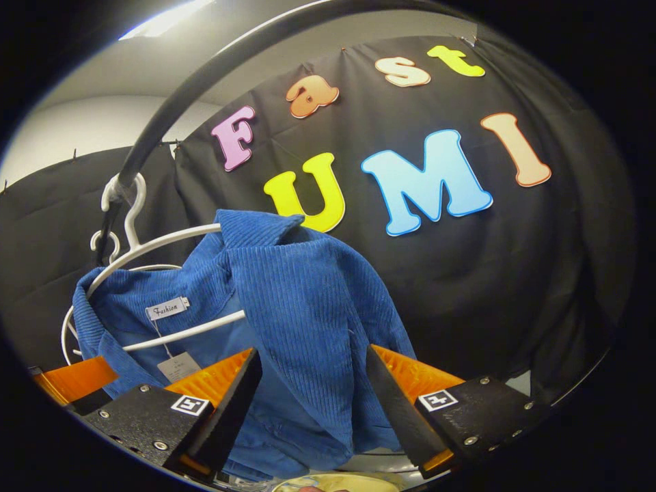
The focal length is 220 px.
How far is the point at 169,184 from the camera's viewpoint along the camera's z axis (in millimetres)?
984

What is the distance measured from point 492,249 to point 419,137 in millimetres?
503

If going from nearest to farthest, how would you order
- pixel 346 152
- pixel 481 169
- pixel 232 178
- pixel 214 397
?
pixel 214 397 < pixel 481 169 < pixel 346 152 < pixel 232 178

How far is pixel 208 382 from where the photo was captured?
0.279 ft

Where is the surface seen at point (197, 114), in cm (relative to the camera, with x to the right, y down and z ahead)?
(-143.4, -172.7, 172.1)

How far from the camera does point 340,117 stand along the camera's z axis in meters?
0.744

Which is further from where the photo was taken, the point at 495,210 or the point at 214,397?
the point at 495,210

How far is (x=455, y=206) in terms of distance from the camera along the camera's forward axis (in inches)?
24.91

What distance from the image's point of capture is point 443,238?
66.4 centimetres

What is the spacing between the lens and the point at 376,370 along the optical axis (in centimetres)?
12.4

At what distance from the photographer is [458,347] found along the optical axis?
704mm

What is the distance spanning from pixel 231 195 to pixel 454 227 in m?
0.977

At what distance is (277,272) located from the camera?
0.176m

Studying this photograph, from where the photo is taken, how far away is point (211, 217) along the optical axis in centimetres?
98.1

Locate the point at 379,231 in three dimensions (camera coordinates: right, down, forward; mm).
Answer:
(181, -56, 750)

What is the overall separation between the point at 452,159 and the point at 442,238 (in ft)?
1.009

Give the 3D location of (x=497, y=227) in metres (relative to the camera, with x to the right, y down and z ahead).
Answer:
(0.583, -0.074, 0.584)

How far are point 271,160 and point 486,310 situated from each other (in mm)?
1145

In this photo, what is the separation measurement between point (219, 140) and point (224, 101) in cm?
216.0

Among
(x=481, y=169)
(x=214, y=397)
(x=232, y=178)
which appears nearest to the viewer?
(x=214, y=397)

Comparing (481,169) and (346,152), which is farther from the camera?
(346,152)

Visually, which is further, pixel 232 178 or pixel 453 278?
pixel 232 178

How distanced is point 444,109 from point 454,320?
2.884 ft
